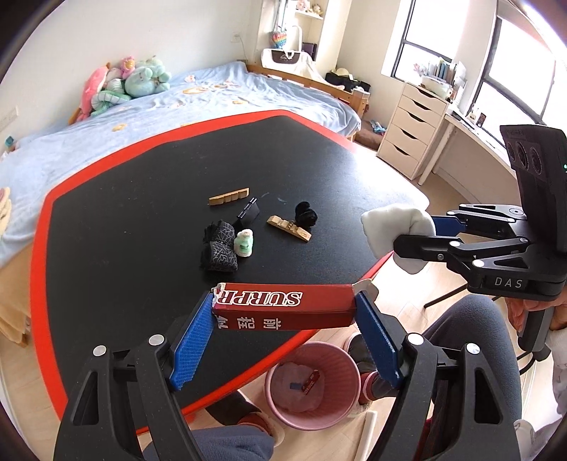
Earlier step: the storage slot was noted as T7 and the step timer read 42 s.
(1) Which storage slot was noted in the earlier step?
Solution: T7
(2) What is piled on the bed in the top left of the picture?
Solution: Stuffed toys
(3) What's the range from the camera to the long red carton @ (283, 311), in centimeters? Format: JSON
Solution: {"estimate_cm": 10.7}
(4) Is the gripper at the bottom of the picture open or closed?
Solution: It is partly open, with its jaws spread apart around a red box.
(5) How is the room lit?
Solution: The room is brightly lit, with strong light coming through the windows at the upper right.
